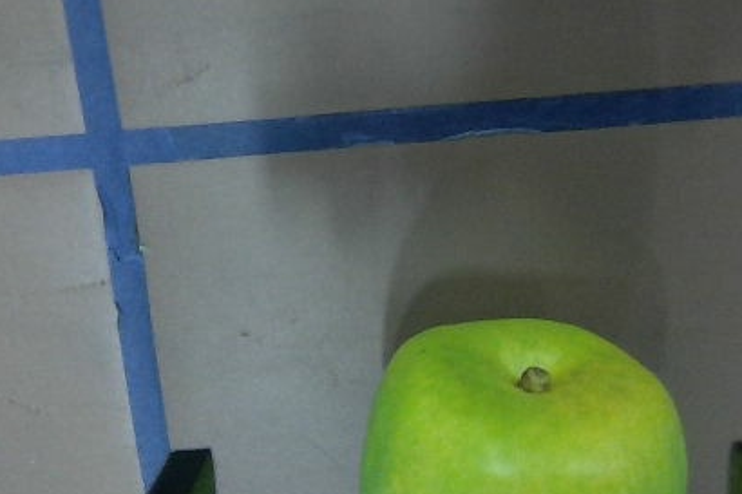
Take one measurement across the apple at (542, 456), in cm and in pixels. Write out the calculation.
Actual size ~ 7.5 cm
Opposite edges: (362, 456), (684, 456)
Size in pixels = 684 - 362 = 322 px
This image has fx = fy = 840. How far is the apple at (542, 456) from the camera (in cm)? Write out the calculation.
Depth = focal length * actual size / size in pixels = 840 * 7.5 / 322 = 19.6 cm
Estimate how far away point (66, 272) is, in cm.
23.8
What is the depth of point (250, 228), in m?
0.236
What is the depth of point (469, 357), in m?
0.203
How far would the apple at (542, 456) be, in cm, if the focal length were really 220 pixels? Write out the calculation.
Depth = focal length * actual size / size in pixels = 220 * 7.5 / 322 = 5.1 cm
